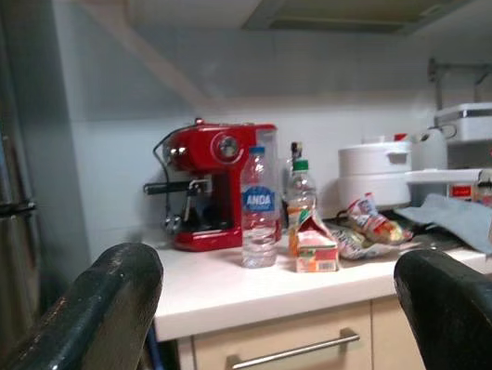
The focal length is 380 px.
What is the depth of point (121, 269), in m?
0.080
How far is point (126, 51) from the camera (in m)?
0.913
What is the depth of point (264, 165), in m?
0.653
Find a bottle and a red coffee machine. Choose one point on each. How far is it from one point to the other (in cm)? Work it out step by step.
Bottle: at (258, 220), depth ≈ 65.2 cm
Red coffee machine: at (215, 186), depth ≈ 91.4 cm
Difference across the image ≈ 12.9 cm
Depth difference = 91.4 - 65.2 = 26.2 cm
Distance = √(difference across the image² + depth difference²) = √(12.9² + 26.2²) = 29.2 cm
